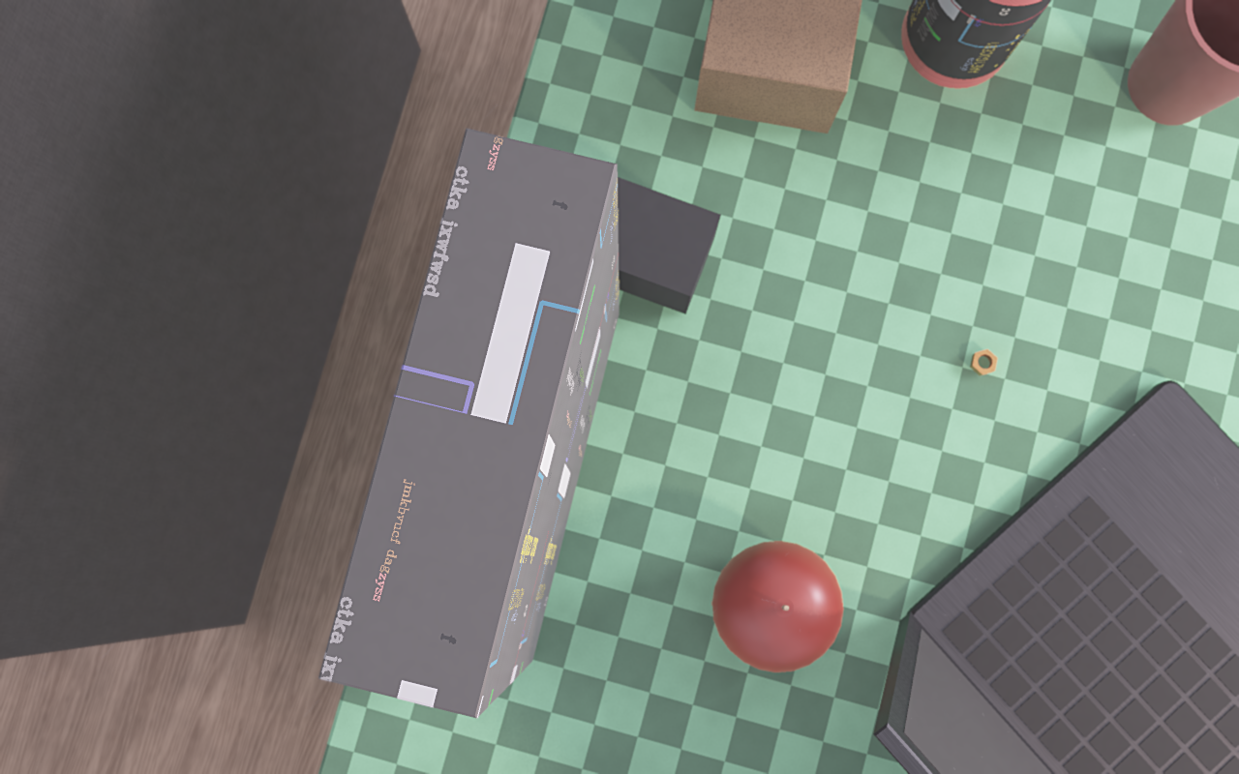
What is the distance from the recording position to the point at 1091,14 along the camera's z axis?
0.814m

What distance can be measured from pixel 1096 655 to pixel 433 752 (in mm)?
364

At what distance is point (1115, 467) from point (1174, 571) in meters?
0.064

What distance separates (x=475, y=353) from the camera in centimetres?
48.9

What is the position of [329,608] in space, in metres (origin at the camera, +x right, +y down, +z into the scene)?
(-0.352, 0.269, 1.688)

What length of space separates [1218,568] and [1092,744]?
0.390 feet

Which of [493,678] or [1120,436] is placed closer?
[493,678]

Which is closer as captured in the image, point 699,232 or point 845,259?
point 699,232

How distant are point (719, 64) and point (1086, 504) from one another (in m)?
0.312

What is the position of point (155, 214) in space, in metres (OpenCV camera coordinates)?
(-0.361, -0.135, 1.083)

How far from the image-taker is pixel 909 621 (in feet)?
2.427

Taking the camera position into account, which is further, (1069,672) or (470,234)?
(1069,672)

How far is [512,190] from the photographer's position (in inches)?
19.54

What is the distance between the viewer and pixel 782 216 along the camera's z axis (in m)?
0.798

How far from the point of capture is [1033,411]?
0.783 metres

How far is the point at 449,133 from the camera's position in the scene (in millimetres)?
1766

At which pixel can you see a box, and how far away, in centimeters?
(484, 431), 48.5 centimeters

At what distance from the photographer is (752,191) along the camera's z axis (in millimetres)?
800
